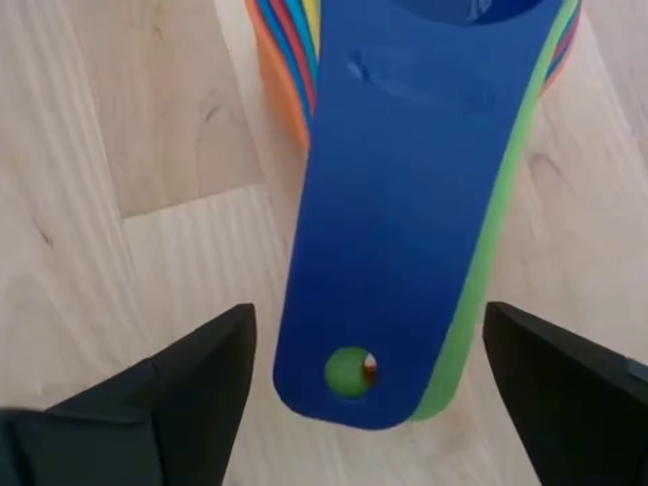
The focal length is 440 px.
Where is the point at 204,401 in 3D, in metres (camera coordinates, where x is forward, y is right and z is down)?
(0.074, -0.020, 0.027)

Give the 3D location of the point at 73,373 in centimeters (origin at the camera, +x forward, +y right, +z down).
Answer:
(12.9, -7.4, 3.9)

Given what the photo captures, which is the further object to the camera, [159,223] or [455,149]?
[159,223]

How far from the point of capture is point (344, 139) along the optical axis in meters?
0.077

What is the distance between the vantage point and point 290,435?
0.435 feet

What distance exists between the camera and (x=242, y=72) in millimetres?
152

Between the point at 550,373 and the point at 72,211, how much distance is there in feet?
0.452

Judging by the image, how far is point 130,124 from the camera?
144 millimetres

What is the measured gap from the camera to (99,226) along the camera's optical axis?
13.7cm

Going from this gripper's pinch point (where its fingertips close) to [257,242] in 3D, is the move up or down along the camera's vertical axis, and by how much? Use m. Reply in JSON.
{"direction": "up", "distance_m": 0.019}

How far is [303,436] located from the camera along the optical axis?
0.133 metres

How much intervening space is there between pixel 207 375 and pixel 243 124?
97 millimetres

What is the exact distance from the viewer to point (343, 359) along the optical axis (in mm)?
82

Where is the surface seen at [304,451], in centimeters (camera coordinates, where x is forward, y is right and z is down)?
(13.2, -0.6, 6.3)

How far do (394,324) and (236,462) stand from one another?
80 millimetres

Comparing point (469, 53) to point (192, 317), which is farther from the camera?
point (192, 317)

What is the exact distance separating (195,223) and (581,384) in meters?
0.113

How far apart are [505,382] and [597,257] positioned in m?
0.087

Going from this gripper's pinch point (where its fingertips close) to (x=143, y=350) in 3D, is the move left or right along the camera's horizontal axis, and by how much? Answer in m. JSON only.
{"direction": "left", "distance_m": 0.066}

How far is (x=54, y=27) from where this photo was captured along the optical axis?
5.77 inches

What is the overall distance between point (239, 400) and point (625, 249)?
14.5 centimetres

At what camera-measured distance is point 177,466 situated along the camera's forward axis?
0.065m

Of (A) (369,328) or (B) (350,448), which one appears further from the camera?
(B) (350,448)

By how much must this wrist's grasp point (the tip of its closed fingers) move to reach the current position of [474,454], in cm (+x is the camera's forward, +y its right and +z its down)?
(2.9, 3.7, 4.8)

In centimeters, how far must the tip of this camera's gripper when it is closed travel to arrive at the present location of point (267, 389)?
4.6
